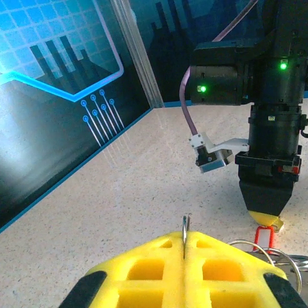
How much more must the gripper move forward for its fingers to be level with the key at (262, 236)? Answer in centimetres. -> 16.7 cm
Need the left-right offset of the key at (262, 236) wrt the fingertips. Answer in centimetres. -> right 9.9 cm
